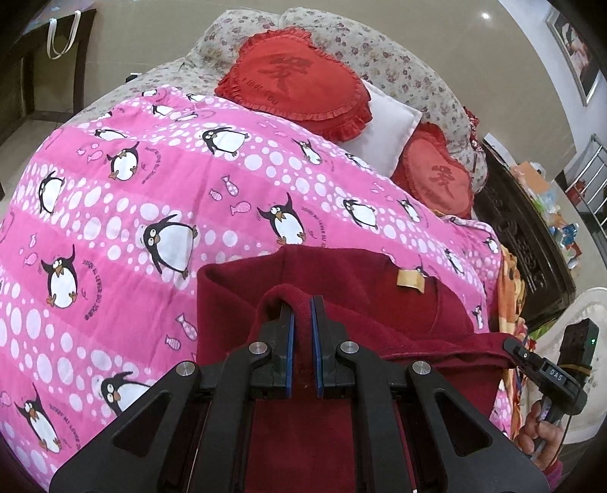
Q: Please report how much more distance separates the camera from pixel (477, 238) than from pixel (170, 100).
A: about 0.115 m
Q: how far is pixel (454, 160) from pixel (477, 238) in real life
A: about 0.444 m
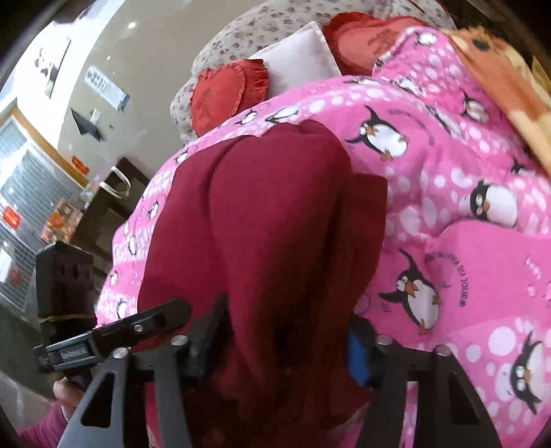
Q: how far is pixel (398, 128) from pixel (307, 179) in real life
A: about 0.113 m
